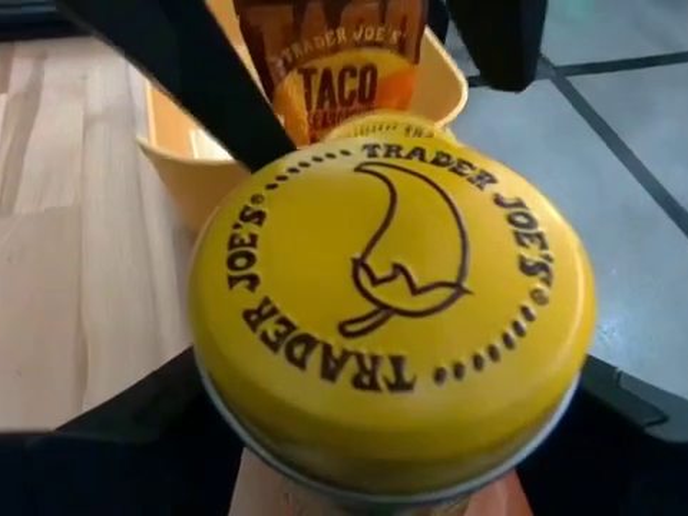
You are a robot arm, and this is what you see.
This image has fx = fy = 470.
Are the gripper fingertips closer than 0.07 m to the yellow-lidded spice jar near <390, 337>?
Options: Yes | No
Yes
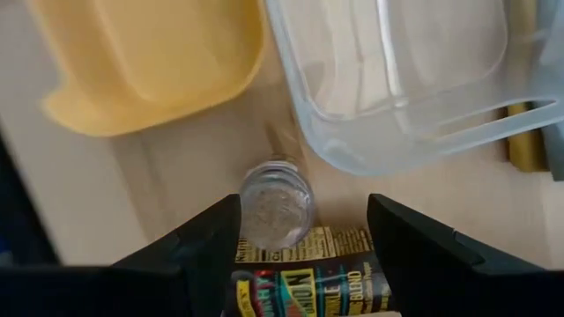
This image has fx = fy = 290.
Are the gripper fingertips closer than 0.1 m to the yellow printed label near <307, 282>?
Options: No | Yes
Yes
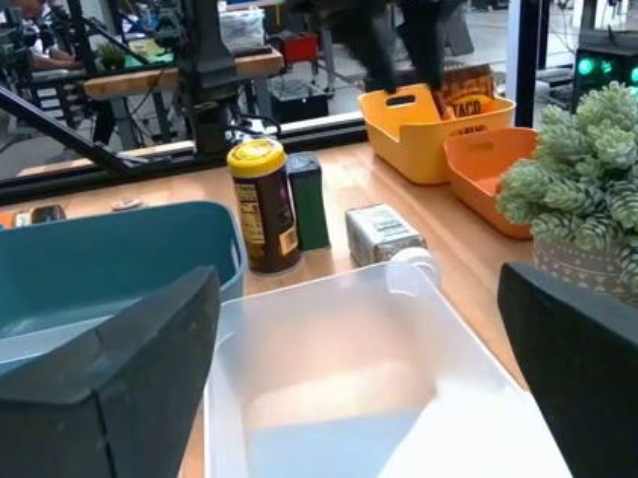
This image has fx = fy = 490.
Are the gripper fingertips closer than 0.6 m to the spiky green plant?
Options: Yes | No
Yes
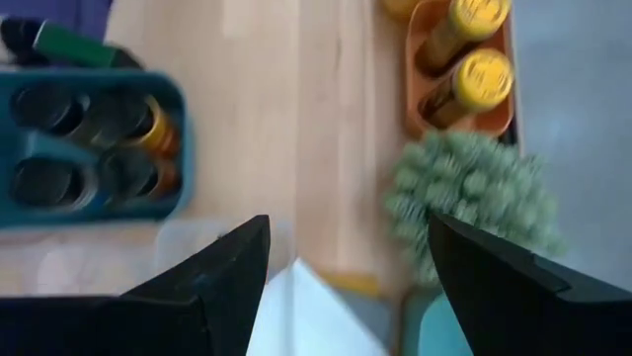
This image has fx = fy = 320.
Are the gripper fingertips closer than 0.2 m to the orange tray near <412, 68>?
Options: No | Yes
No
